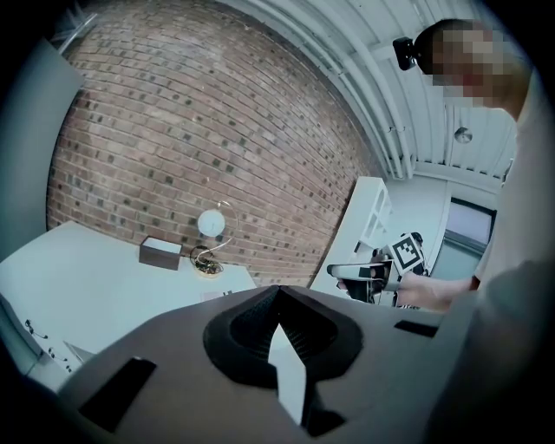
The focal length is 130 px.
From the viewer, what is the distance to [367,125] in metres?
1.202

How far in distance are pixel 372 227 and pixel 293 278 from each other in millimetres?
1006

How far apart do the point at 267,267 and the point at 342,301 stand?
1024 mm

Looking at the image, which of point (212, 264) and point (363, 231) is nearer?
point (212, 264)

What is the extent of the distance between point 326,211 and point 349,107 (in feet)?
3.843

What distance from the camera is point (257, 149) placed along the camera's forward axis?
73.9 cm

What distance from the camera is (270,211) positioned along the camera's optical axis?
2.971 ft

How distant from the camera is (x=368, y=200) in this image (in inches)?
44.72

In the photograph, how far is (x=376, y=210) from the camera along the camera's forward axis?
3.895 feet

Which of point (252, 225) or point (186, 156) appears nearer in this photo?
point (186, 156)

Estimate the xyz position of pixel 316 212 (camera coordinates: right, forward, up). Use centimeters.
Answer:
(33.9, 115.2, 8.5)

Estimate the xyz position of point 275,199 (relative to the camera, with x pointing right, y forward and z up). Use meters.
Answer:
(-0.022, 0.901, 0.157)

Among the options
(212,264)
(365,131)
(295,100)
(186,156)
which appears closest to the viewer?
(186,156)

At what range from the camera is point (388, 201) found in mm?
1378

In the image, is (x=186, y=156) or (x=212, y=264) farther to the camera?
(x=212, y=264)

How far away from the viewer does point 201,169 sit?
614 millimetres

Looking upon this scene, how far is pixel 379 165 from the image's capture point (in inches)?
66.20

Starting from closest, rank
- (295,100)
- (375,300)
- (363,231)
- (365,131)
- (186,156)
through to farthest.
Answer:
(375,300), (186,156), (295,100), (363,231), (365,131)

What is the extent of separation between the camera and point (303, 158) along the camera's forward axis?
0.922 meters

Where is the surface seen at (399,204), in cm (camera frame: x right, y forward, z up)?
(197.2, 168.0, 28.2)

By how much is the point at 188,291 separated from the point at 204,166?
2.044ft

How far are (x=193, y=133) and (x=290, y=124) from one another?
620 millimetres

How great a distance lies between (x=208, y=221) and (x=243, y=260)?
0.448 m
